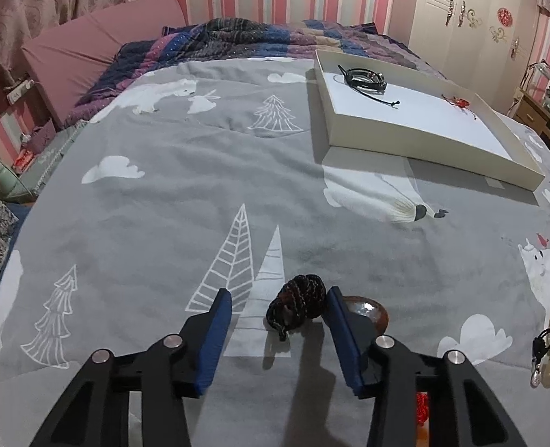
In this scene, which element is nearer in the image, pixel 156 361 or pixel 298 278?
pixel 156 361

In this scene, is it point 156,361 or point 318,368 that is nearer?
point 156,361

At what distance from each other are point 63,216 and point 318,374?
237 millimetres

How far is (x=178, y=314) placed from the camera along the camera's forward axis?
0.420ft

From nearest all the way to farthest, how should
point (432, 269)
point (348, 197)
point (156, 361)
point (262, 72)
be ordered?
1. point (156, 361)
2. point (432, 269)
3. point (348, 197)
4. point (262, 72)

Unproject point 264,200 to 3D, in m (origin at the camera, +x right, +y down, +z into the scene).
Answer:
(-0.007, -0.016, 0.179)

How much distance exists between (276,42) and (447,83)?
127.0 centimetres

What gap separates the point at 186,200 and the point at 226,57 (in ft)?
3.962

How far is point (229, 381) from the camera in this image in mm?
108

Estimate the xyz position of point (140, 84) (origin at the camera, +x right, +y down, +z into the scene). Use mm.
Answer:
(-230, -240, 338)

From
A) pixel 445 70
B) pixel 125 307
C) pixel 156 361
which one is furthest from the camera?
pixel 445 70

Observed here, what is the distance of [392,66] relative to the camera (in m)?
0.334

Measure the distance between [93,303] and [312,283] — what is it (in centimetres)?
13.9

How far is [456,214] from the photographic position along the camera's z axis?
179 mm

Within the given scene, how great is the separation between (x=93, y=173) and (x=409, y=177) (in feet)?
0.991

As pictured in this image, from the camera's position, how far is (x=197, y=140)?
22.3 cm

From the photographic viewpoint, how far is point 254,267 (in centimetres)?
14.8

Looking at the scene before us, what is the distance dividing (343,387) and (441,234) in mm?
136

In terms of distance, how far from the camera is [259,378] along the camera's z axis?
0.110 metres

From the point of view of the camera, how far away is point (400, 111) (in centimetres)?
28.3

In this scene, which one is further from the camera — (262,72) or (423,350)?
(262,72)

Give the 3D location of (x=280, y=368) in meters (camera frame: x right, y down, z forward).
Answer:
(0.003, 0.074, 0.113)

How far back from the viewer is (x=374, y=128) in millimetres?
199
